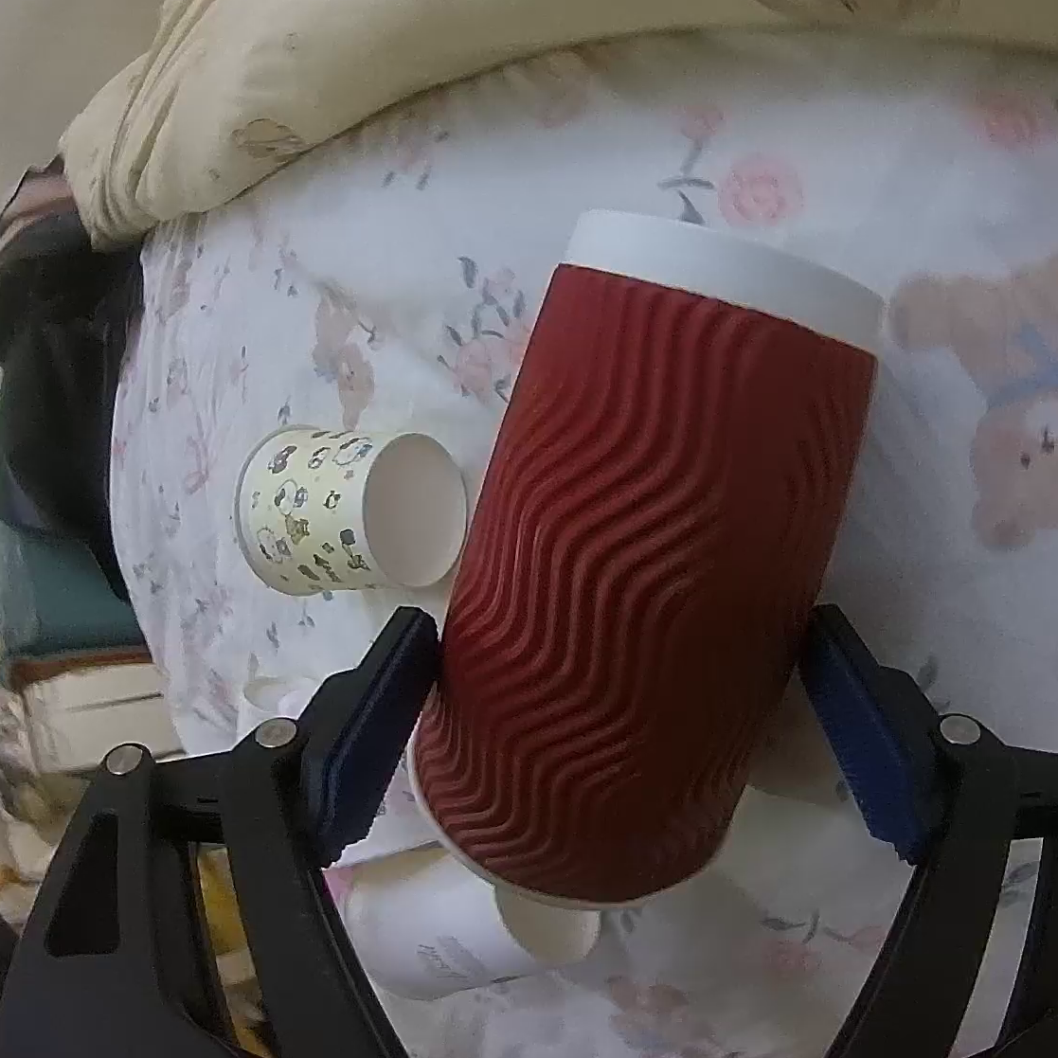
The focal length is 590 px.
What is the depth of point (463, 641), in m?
0.097
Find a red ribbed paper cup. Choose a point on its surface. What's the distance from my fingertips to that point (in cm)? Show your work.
Where the fingertips would meet: pixel (621, 623), depth ≈ 12.9 cm
Red ribbed paper cup: pixel (680, 437), depth ≈ 7.9 cm
Forward = object depth - fingertip depth = 7.9 - 12.9 = -5.0 cm
Right of the fingertips ≈ 0.8 cm
Down from the fingertips ≈ -4.0 cm
Straight-line distance = sqrt(forward^2 + right^2 + down^2) = sqrt((-5.0)^2 + 0.8^2 + (-4.0)^2) = 6.5 cm
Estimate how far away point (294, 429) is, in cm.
20.4
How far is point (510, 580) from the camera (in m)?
0.091
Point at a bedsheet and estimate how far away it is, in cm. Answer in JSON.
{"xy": [1054, 586], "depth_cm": 9.4}
